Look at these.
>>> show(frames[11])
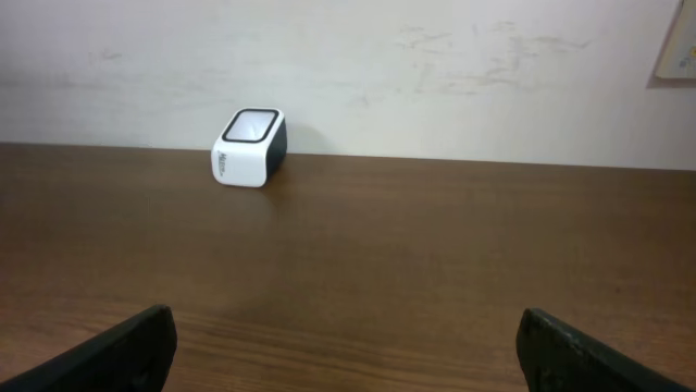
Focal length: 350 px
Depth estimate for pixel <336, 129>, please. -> 62.4 centimeters
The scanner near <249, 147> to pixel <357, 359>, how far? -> 34.9 centimeters
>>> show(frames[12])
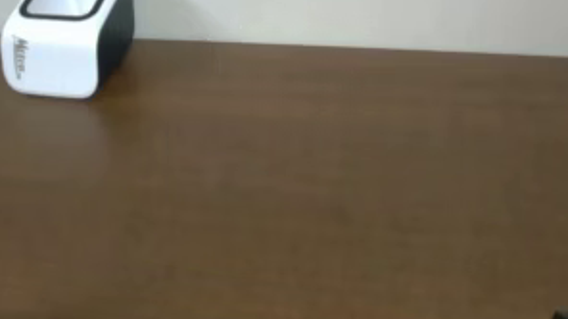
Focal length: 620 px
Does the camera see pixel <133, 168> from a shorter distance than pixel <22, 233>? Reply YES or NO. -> NO
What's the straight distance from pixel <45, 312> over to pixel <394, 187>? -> 23.1 centimeters
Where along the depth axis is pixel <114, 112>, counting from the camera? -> 50.8 centimeters
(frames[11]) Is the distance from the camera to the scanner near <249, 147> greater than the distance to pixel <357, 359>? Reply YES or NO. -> YES
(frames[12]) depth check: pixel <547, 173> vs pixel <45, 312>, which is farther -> pixel <547, 173>
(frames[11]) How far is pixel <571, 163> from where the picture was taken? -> 58.6 centimeters
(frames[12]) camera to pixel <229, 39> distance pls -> 63.6 centimeters
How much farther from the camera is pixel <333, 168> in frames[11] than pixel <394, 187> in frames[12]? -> 16.9 centimeters
